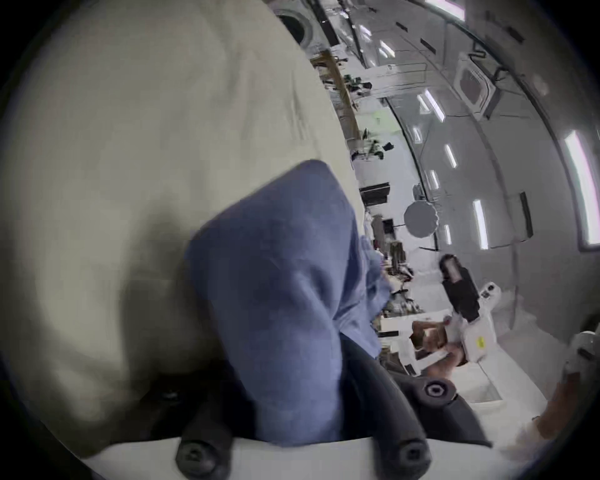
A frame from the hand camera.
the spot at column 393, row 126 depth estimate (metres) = 4.00
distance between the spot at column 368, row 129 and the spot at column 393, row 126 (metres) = 0.78
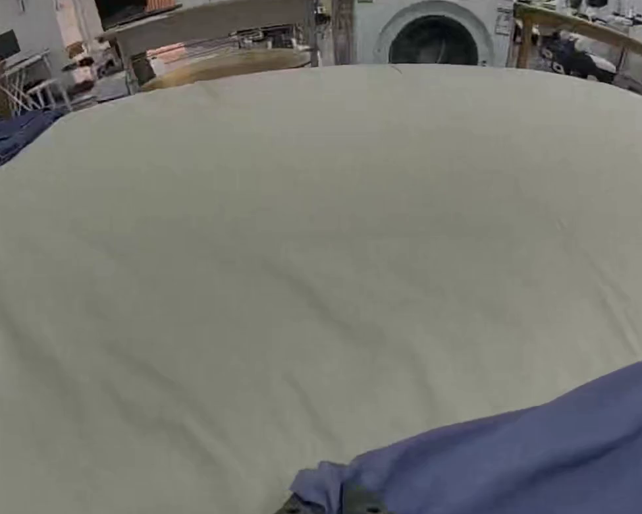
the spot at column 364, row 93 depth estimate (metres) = 0.54
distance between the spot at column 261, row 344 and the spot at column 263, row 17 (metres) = 1.35
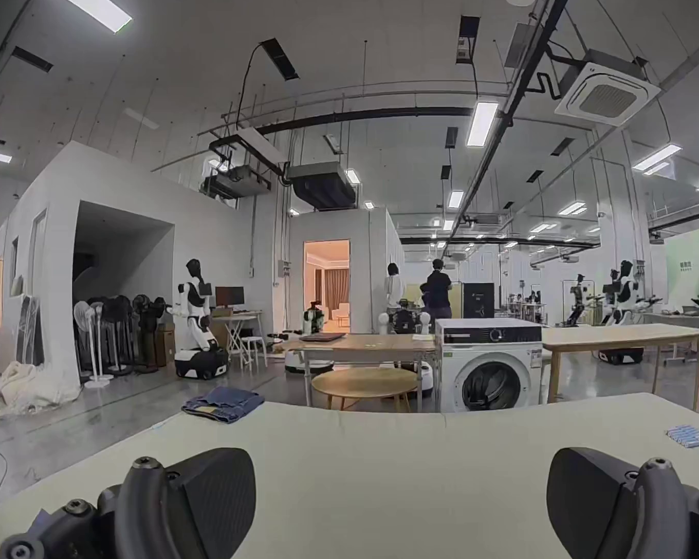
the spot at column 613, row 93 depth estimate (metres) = 1.86
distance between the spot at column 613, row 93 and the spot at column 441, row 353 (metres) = 3.42
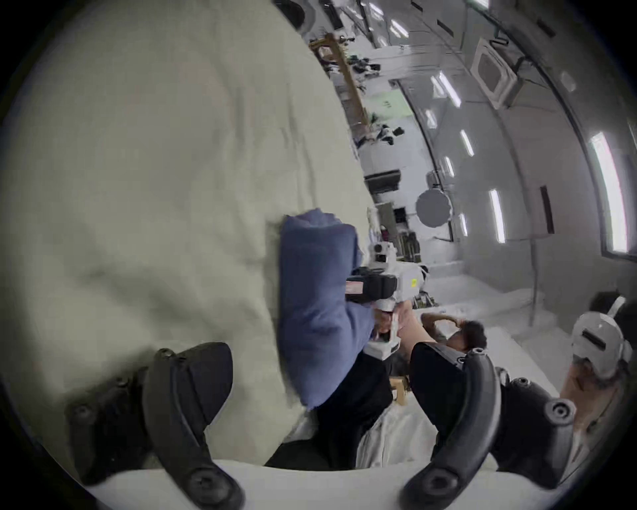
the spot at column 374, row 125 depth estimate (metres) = 3.55
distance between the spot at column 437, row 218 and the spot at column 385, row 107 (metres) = 3.36
